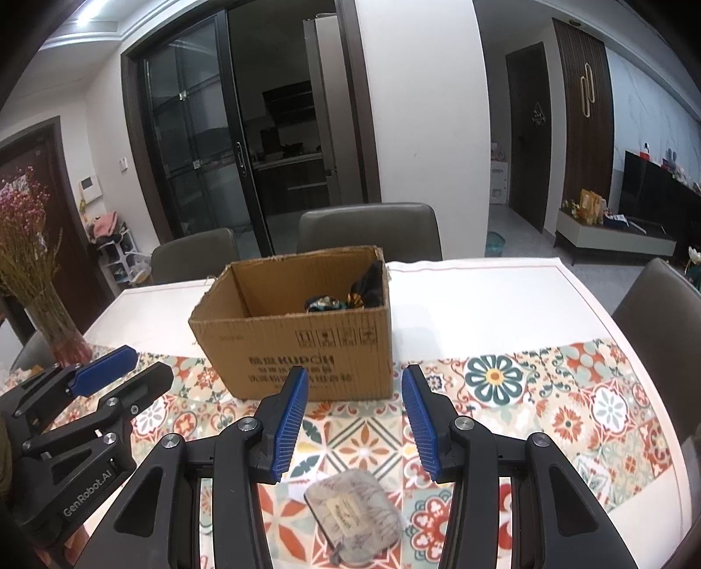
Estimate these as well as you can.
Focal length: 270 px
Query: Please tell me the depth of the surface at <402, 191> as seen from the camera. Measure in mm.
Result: 1284 mm
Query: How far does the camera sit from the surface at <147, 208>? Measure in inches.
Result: 54.2 in
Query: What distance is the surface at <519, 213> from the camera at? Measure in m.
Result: 2.765 m
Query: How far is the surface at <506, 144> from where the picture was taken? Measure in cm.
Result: 263.7 cm
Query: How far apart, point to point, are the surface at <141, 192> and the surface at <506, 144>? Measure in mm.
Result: 3873 mm
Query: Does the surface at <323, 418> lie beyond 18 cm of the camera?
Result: Yes
